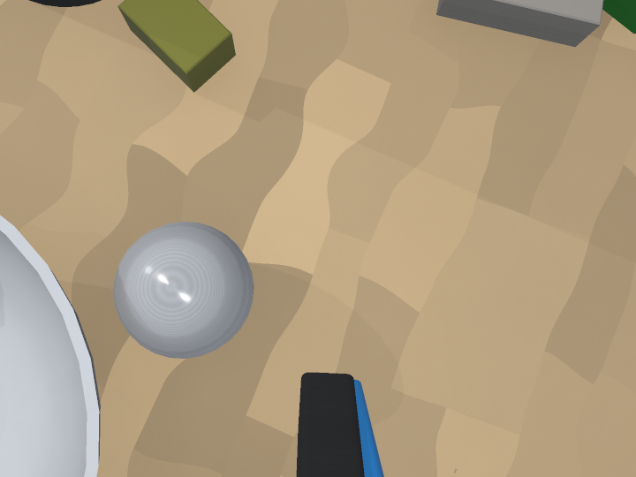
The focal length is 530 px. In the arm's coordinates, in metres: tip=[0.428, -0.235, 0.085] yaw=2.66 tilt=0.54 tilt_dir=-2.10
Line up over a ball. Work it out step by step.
Ball: at (183, 290)
Going straight down, the gripper lands at: (201, 352)
Offset right in the image ≈ 0.000 m
Offset up in the image ≈ 0.020 m
Image right, in the arm's axes = (cos(yaw), sin(yaw)) = (cos(2.66), sin(2.66)) = (-0.886, 0.463)
Image up, in the arm's axes = (-sin(yaw), cos(yaw)) = (-0.463, -0.886)
Move = offset right · image right + offset up · image up = 0.000 · (-0.886, 0.463) + 0.020 · (-0.463, -0.886) = (-0.009, -0.018) m
Target = tip + move = (0.428, -0.235) + (-0.009, -0.018) = (0.419, -0.253) m
Distance to move = √((-0.009)² + (-0.018)²) = 0.02012 m
Already lined up (within 0.02 m)? 0.02012 ≥ 0.02, so no
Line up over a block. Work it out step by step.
Block: at (181, 36)
Going straight down, the gripper lands at: (201, 352)
Offset right in the image ≈ -0.012 m
Offset up in the image ≈ 0.108 m
Image right, in the arm's axes = (cos(yaw), sin(yaw)) = (cos(2.66), sin(2.66)) = (-0.886, 0.463)
Image up, in the arm's axes = (-sin(yaw), cos(yaw)) = (-0.463, -0.886)
Move = offset right · image right + offset up · image up = -0.012 · (-0.886, 0.463) + 0.108 · (-0.463, -0.886) = (-0.039, -0.101) m
Target = tip + move = (0.428, -0.235) + (-0.039, -0.101) = (0.389, -0.336) m
Distance to move = √((-0.039)² + (-0.101)²) = 0.108 m
Already lined up (within 0.02 m)? 0.108 ≥ 0.02, so no
